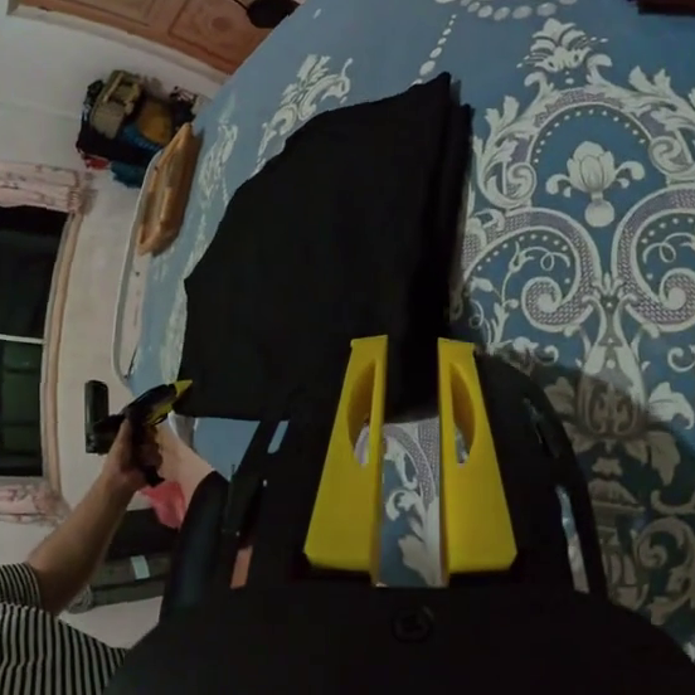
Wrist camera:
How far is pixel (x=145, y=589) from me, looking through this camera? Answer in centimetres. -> 235.5 cm, roughly.
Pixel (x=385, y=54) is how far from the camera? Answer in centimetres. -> 34.3 cm or so.
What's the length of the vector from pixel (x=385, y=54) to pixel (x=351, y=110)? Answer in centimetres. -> roughly 9.4 cm
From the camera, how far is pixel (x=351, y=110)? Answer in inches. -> Maybe 13.8 in.
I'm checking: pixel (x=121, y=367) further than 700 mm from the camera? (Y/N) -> Y
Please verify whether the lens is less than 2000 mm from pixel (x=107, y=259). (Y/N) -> N
